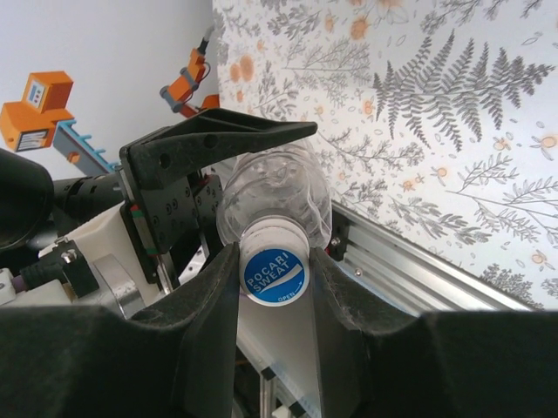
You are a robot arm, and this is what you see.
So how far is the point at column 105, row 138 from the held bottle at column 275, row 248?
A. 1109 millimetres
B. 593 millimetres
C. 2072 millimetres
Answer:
B. 593 millimetres
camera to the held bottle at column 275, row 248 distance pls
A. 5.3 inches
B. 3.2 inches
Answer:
A. 5.3 inches
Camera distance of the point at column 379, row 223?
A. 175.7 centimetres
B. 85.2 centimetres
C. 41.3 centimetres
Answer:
C. 41.3 centimetres
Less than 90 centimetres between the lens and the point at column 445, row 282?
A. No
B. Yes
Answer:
B. Yes
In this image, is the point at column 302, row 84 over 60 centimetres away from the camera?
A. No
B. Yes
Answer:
A. No
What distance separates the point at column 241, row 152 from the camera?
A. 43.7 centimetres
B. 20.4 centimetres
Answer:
B. 20.4 centimetres
